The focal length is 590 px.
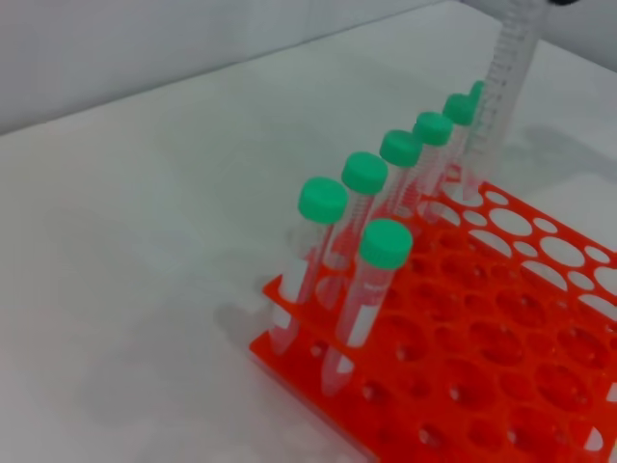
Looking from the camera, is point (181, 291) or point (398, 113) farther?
point (398, 113)

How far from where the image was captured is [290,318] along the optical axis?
0.954ft

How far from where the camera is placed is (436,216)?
38.6 centimetres

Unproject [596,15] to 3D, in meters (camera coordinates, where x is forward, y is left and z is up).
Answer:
(0.808, -0.401, 0.298)

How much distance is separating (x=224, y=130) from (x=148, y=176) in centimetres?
9.2

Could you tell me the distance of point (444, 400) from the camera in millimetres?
266

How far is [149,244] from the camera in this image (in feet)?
1.200

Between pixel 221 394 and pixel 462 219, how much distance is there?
18.9 cm

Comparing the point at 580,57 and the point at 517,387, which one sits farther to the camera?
the point at 580,57

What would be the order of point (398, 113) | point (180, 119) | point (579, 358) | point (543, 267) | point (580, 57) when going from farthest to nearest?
point (580, 57), point (398, 113), point (180, 119), point (543, 267), point (579, 358)

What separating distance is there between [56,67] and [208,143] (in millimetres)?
121

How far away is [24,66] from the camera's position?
0.413 m

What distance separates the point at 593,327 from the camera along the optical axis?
338mm

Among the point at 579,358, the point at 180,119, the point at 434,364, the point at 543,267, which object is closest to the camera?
the point at 434,364

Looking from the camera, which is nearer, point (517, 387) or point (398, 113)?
point (517, 387)

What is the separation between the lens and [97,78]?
46.7 centimetres

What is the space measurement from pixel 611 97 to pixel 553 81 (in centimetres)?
7.5

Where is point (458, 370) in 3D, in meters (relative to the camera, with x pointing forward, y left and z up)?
(0.290, -0.077, -0.067)

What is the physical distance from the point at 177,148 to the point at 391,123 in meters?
0.215

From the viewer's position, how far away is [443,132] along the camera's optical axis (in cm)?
32.3

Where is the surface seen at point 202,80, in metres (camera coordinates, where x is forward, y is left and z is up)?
(0.539, 0.090, 0.141)

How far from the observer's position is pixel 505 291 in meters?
0.339

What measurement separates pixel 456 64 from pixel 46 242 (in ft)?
1.761
